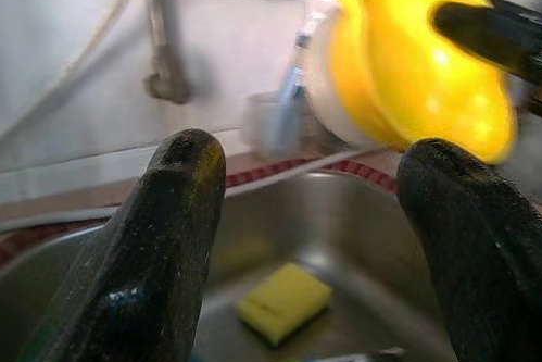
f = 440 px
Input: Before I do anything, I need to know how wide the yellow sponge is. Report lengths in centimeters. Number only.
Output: 9.7
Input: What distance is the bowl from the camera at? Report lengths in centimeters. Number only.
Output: 25.8
